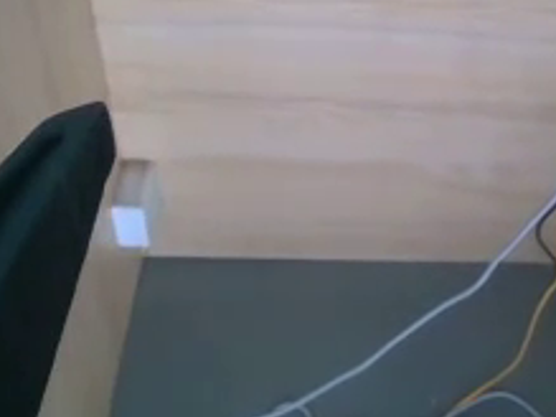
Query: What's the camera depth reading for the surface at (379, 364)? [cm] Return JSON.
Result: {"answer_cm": 112.2}
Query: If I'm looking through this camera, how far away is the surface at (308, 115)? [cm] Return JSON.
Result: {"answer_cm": 102.0}
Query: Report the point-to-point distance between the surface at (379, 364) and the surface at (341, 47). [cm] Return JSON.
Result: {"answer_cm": 42.5}
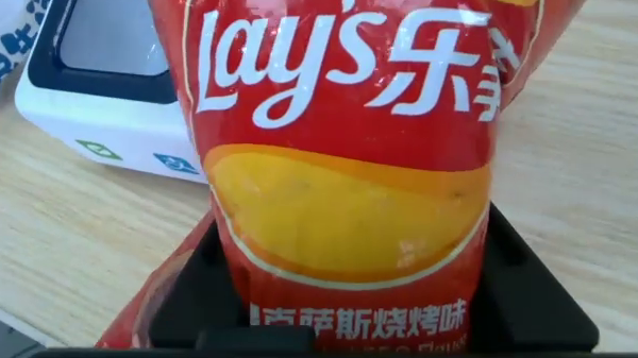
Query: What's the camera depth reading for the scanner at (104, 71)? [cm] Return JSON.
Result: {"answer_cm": 14.8}
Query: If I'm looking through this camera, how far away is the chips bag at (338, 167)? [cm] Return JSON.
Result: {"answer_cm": 6.1}
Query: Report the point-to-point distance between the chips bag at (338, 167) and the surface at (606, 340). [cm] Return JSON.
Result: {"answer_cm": 14.9}
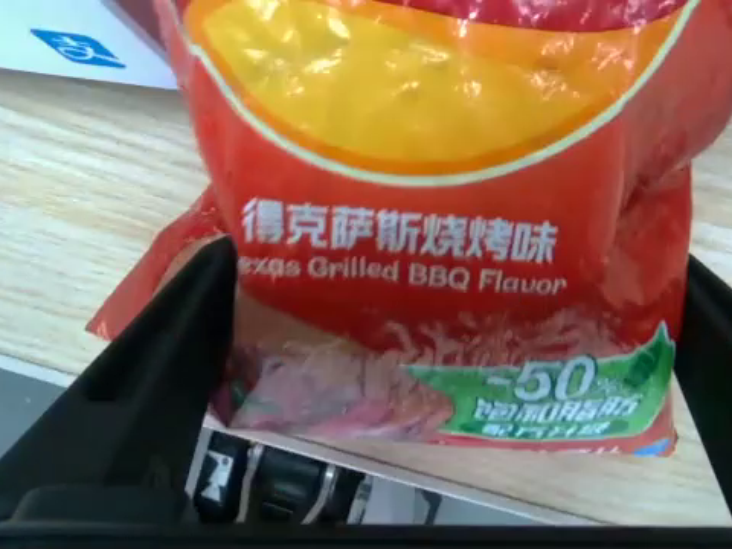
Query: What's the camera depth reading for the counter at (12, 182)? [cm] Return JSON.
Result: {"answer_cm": 18.1}
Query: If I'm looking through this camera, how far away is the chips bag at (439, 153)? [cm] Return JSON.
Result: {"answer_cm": 7.1}
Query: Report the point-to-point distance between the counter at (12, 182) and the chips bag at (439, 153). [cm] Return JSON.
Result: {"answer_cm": 17.1}
